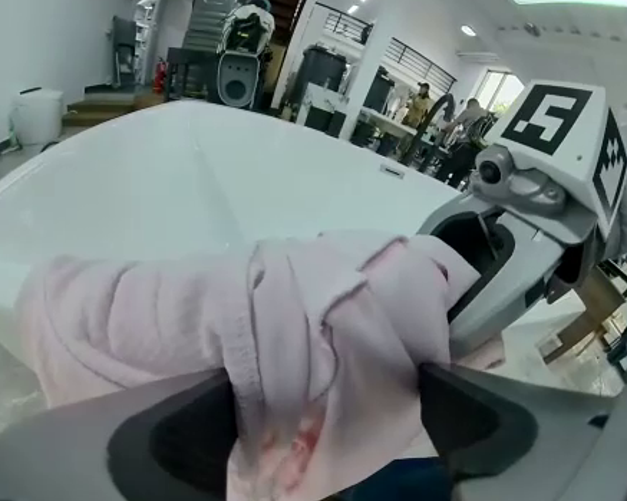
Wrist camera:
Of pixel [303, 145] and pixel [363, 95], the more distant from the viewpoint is pixel [363, 95].
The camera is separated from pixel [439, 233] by 16 centimeters.
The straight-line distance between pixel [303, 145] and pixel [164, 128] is 40 centimeters.
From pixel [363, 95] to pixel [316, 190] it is 237 centimeters.
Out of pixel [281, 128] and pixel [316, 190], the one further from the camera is pixel [316, 190].
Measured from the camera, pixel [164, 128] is 44 centimeters away.
